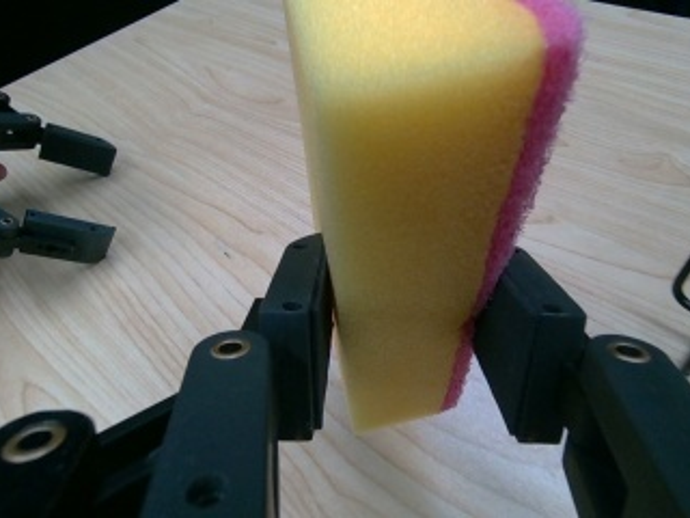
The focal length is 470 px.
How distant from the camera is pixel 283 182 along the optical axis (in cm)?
28.4

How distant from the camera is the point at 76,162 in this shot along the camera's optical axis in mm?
304

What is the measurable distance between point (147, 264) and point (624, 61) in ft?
1.082

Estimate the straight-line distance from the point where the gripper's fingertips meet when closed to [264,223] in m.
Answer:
0.164

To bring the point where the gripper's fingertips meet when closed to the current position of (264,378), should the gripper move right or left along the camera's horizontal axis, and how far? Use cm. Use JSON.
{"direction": "left", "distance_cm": 2.4}

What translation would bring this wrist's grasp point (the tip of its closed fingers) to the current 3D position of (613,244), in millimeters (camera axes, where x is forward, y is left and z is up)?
(103, -113, 13)

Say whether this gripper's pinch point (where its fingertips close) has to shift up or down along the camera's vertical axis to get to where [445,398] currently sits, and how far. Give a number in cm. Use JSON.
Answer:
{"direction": "down", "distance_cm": 2.6}

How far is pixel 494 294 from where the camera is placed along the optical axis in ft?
0.274

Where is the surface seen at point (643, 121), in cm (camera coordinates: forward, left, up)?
(26.6, -17.5, 8.0)

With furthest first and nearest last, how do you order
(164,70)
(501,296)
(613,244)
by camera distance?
(164,70), (613,244), (501,296)

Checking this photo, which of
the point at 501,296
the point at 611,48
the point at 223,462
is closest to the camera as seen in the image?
the point at 223,462

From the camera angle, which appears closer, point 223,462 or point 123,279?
point 223,462

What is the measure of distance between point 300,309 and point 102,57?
18.65 inches

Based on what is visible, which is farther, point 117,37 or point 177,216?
point 117,37

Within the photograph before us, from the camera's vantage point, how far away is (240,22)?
446 mm

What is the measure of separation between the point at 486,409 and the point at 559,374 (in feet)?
0.365

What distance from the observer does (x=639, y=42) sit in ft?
1.051

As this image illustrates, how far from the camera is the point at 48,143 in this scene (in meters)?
0.291

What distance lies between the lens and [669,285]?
0.196 m

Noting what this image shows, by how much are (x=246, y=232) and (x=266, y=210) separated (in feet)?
0.059

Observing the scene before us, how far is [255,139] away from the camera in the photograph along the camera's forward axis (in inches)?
12.51

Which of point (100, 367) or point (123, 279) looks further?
point (123, 279)

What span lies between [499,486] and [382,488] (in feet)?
0.132

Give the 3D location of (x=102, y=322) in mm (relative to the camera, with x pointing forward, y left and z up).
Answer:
(235, 119, -31)

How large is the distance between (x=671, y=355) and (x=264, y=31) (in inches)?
15.83

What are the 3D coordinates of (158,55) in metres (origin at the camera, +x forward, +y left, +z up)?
(0.428, 0.168, 0.184)

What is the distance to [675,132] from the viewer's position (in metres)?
0.256
